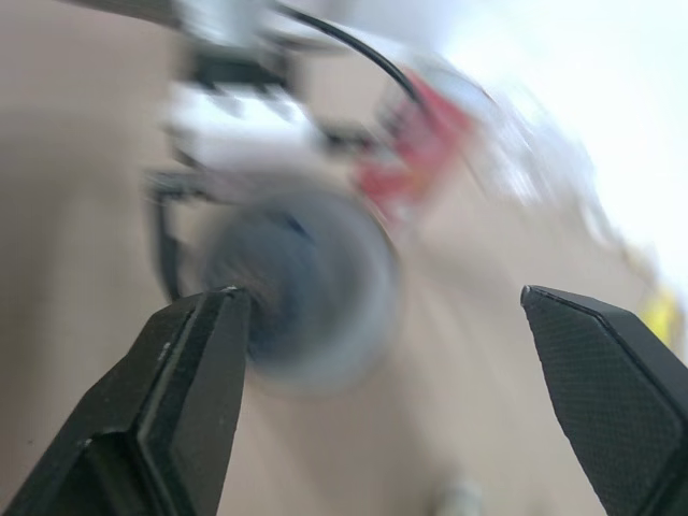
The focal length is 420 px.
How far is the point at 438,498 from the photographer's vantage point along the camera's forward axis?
0.227 metres

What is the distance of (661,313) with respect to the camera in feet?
1.569

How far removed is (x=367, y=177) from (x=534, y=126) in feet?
1.117

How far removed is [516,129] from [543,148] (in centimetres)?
4.6

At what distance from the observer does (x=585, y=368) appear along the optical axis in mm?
78

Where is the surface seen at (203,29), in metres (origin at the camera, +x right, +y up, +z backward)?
(-0.063, 0.101, -0.184)

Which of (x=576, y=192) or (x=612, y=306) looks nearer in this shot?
(x=612, y=306)

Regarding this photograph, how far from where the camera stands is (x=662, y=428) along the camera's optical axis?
0.059m

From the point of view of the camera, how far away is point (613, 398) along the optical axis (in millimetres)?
70

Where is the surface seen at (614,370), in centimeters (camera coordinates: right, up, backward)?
(4.4, -1.8, -6.9)

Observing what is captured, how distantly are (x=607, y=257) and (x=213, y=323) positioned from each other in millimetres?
569

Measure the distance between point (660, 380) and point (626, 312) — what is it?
0.017 metres

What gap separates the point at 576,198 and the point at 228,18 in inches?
22.21

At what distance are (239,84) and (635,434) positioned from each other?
0.183 m

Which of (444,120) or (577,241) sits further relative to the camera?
(577,241)

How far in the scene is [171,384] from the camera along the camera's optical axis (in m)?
0.061

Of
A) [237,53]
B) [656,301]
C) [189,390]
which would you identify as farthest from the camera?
[656,301]

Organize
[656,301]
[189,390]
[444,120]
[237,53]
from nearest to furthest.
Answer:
[189,390]
[237,53]
[444,120]
[656,301]

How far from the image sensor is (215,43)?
185mm

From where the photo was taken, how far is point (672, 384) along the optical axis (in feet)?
0.199

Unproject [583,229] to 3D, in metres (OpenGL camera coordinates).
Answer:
(0.311, 0.039, -0.552)

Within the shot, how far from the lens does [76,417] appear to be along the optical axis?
0.057 meters

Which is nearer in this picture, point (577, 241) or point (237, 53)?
point (237, 53)
